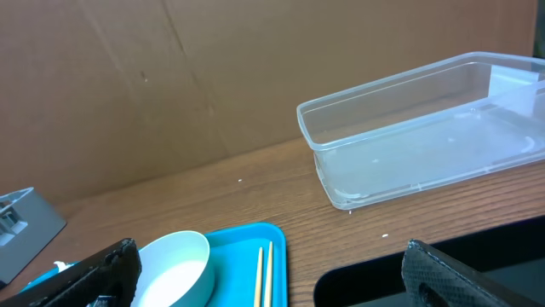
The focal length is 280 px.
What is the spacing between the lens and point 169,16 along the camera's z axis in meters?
0.527

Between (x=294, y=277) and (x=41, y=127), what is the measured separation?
0.675 m

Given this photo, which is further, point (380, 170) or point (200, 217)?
point (200, 217)

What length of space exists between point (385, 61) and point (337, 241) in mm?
403

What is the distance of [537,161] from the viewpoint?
1.138ft

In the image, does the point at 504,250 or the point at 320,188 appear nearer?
the point at 504,250

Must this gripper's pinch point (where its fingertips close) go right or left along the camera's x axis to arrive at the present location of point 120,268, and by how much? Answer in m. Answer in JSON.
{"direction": "left", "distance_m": 0.045}

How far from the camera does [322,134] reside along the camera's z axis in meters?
0.500

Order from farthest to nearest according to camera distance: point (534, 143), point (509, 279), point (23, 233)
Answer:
point (23, 233) → point (534, 143) → point (509, 279)

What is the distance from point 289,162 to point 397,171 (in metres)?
0.233

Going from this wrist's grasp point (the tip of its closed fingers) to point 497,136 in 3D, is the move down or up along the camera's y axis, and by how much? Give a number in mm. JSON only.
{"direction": "up", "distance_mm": 55}

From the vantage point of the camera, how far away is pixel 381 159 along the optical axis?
1.118ft

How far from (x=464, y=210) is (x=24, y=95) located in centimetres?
83.7

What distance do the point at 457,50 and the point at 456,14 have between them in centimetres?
7.0

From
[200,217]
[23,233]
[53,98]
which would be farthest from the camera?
[53,98]

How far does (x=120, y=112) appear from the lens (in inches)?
24.21

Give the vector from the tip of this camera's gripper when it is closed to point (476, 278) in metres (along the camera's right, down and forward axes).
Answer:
(0.050, -0.005, -0.029)

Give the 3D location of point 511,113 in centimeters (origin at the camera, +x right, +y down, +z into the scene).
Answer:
(27.8, -4.4, 31.6)

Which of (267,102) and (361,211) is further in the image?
(267,102)

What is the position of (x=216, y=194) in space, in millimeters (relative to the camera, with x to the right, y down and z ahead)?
(-102, 80, 530)

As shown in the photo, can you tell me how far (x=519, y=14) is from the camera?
1.717ft

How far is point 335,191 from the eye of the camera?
0.374 m

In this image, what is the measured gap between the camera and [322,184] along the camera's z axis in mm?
450

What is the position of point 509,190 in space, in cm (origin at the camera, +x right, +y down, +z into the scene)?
(28.1, 4.5, 32.0)

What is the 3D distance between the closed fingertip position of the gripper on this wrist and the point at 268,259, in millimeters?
255

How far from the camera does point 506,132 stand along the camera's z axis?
331 mm

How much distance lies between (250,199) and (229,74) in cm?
26.9
